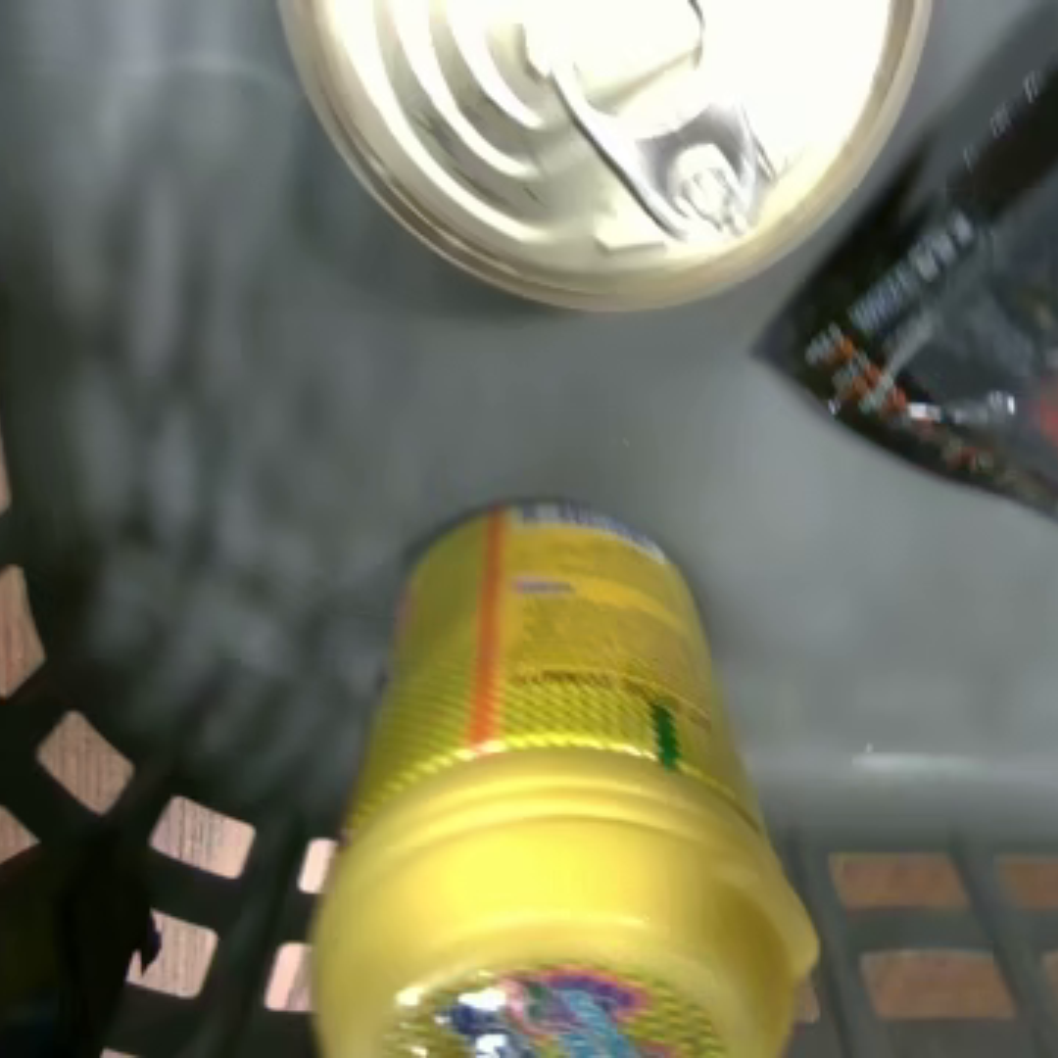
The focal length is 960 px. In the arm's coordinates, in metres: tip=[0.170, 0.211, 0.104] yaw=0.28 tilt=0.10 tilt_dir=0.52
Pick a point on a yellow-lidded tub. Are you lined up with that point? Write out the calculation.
Yellow-lidded tub: pixel (562, 915)
Spot straight below the gripper: (607, 848)
Offset right in the picture ≈ -0.004 m
Offset up in the picture ≈ -0.003 m
Picture right, in the arm's axes = (cos(yaw), sin(yaw)) = (cos(0.28), sin(0.28)) = (0.961, 0.276)
Picture up, in the arm's axes = (-sin(yaw), cos(yaw)) = (-0.276, 0.961)
Move = offset right · picture right + offset up · picture up = -0.004 · (0.961, 0.276) + (-0.003) · (-0.276, 0.961) = (-0.003, -0.004) m
Goal = tip + move = (0.170, 0.211) + (-0.003, -0.004) = (0.167, 0.207) m
Length of the move = √((-0.003)² + (-0.004)²) = 0.005 m
Lined up (within 0.02 m)? 0.005 < 0.02, so yes
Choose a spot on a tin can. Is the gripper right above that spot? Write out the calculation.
Tin can: pixel (606, 145)
Spot straight below the gripper: (607, 848)
Offset right in the picture ≈ 0.005 m
Offset up in the picture ≈ 0.064 m
Picture right, in the arm's axes = (cos(yaw), sin(yaw)) = (cos(0.28), sin(0.28)) = (0.961, 0.276)
Picture up, in the arm's axes = (-sin(yaw), cos(yaw)) = (-0.276, 0.961)
Move = offset right · picture right + offset up · picture up = 0.005 · (0.961, 0.276) + 0.064 · (-0.276, 0.961) = (-0.013, 0.063) m
Goal = tip + move = (0.170, 0.211) + (-0.013, 0.063) = (0.157, 0.274) m
Length of the move = √((-0.013)² + 0.063²) = 0.064 m
Lined up (within 0.02 m)? 0.064 ≥ 0.02, so no
